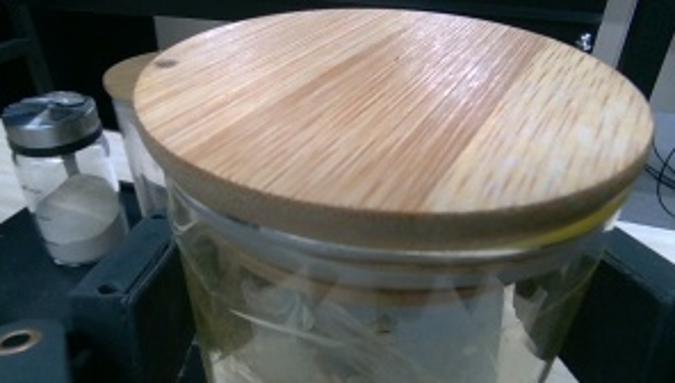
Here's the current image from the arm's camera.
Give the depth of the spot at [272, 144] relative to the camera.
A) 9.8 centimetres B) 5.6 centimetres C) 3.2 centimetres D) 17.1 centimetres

B

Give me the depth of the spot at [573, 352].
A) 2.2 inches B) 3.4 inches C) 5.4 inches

B

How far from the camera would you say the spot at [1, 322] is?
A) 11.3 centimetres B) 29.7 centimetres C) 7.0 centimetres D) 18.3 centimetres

B

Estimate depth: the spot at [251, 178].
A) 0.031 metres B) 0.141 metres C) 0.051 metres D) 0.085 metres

C

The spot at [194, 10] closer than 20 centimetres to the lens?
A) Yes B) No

B

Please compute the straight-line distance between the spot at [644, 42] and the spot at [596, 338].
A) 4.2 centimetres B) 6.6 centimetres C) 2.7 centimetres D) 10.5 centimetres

D

